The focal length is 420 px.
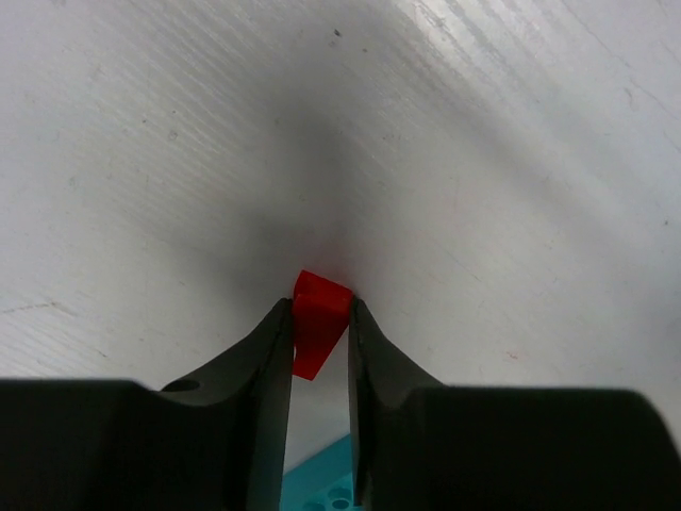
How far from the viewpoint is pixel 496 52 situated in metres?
0.106

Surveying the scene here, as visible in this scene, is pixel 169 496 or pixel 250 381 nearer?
pixel 169 496

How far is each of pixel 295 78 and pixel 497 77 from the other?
5.4 cm

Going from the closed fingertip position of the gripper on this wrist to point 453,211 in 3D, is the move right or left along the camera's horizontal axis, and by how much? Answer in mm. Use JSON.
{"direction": "right", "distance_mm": 41}

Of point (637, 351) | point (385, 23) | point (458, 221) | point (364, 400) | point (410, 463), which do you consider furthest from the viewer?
point (637, 351)

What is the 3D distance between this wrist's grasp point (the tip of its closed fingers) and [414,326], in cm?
3.4

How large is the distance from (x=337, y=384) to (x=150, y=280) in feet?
0.266

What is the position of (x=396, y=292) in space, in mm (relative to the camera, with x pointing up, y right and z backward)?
(-11, 19, -144)

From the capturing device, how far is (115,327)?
0.507 ft

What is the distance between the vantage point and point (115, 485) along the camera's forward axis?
0.033 metres

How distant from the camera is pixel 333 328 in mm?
135

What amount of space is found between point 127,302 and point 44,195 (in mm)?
44

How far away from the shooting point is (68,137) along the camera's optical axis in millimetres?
119

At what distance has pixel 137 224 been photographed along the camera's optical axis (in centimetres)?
13.3

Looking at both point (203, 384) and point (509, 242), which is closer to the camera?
point (203, 384)

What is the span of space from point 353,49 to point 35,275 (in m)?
0.130

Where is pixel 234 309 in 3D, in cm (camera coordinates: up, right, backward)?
(-1.7, -3.8, -14.9)

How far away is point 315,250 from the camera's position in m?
0.137

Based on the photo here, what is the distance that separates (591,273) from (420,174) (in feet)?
0.228

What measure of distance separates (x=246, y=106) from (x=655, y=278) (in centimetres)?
14.4

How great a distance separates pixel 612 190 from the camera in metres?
0.124

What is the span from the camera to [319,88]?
0.112 meters

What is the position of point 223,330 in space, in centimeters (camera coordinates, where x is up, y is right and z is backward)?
(-2.5, -4.3, -15.4)

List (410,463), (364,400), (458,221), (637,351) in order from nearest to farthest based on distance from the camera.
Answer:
(410,463)
(364,400)
(458,221)
(637,351)

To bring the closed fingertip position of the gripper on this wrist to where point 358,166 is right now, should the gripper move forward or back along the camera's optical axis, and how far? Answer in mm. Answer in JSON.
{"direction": "back", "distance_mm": 27}

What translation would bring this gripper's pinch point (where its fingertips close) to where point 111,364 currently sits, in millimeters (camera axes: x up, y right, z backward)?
(-24, -85, -15)

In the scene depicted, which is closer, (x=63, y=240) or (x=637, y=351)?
(x=63, y=240)
